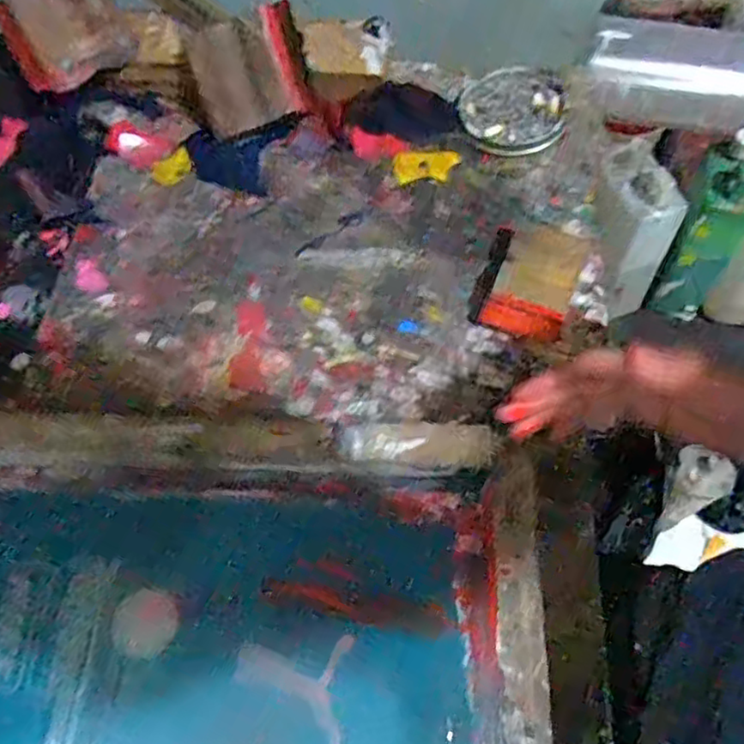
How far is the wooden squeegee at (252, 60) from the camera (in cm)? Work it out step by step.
Opposite edges: (232, 19), (263, 126)
True span ≈ 9.7 cm
Span in pixels = √((263 − 232)² + (126 − 19)²) = 111 px
Focal length ≈ 650 px
Depth = focal length × true span / span in pixels = 650 × 9.7 / 111 = 56.8 cm
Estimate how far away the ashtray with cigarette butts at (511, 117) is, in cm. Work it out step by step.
Opposite edges: (457, 111), (565, 111)
True span ≈ 10.0 cm
Span in pixels = 565 − 457 = 108 px
Depth = focal length × true span / span in pixels = 650 × 10.0 / 108 = 60.2 cm
